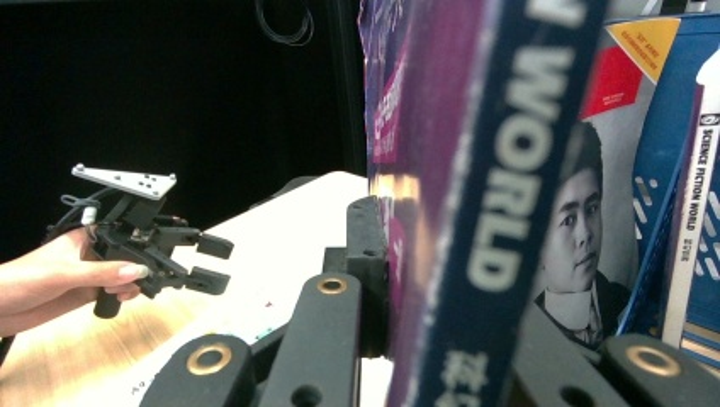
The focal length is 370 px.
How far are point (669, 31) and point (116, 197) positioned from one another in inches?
18.96

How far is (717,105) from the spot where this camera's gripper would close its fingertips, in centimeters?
14.2

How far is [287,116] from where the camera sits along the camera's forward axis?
5.783 feet

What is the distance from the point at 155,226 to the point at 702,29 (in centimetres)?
52.0

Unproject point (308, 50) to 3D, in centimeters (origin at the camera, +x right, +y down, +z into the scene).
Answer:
(-22.4, -67.9, 162.8)

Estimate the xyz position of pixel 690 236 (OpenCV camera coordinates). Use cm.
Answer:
(14.7, 1.5, 16.3)

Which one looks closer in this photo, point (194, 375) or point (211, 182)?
point (194, 375)

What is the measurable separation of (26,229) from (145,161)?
40.5cm

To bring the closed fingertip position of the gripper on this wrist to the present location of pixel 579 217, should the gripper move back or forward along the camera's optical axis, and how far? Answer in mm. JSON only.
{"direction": "forward", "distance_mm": 188}

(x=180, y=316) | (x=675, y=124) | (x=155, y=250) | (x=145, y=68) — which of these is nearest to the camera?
(x=675, y=124)

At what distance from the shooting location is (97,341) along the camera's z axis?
42.2cm

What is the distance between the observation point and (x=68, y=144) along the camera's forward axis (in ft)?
3.81

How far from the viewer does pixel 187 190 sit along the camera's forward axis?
5.020 ft

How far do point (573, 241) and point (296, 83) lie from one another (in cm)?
157.9

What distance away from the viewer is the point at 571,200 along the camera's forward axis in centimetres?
29.3

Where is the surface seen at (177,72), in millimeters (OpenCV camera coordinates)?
(-655, -474, 1323)

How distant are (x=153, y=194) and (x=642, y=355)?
0.40 m

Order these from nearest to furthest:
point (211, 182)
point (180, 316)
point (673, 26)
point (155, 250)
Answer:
point (673, 26) < point (155, 250) < point (180, 316) < point (211, 182)

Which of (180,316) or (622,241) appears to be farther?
(180,316)

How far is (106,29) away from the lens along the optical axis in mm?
1124

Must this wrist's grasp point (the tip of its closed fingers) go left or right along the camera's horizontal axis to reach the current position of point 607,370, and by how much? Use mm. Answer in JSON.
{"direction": "right", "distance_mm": 30}

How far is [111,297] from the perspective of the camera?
0.37m

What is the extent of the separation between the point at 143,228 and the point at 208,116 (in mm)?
1210

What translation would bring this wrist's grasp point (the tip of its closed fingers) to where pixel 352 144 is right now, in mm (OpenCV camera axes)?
(-41, -287, 1662)

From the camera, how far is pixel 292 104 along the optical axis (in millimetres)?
1740

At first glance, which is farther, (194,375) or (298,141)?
(298,141)

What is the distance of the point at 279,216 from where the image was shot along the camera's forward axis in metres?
0.65
